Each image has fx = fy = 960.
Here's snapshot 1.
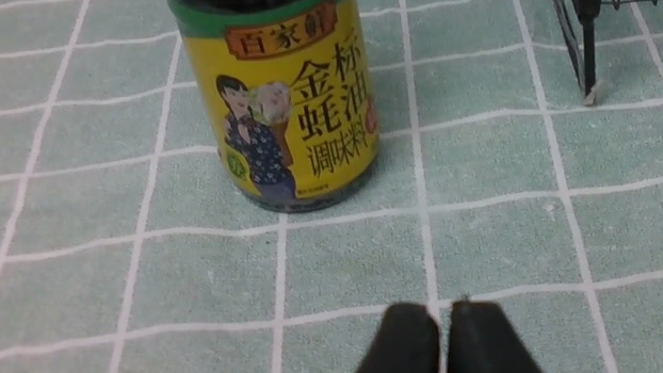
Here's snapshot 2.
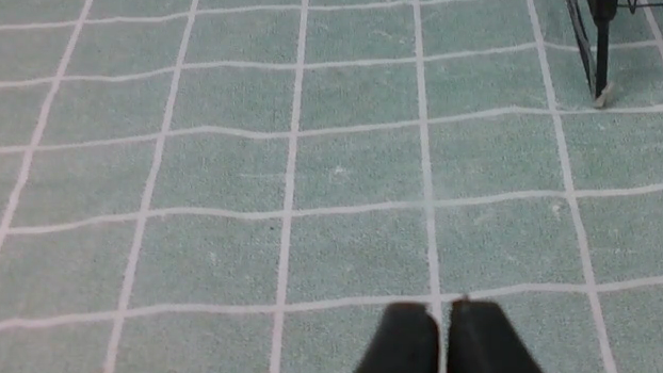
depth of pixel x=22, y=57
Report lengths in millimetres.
401 millimeters
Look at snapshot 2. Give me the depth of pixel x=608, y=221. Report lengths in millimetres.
304 millimeters
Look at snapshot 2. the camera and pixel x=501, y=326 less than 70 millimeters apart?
No
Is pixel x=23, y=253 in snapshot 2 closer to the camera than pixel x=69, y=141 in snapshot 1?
Yes
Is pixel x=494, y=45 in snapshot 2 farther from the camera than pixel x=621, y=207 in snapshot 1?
Yes
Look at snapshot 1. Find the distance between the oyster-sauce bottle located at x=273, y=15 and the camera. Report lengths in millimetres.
268 millimeters
